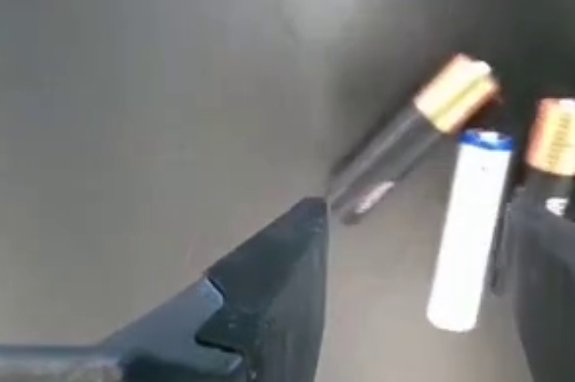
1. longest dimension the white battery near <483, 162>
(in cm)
4.4
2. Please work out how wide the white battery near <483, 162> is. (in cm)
1.0
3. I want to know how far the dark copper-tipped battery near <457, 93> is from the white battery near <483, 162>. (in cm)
1.5
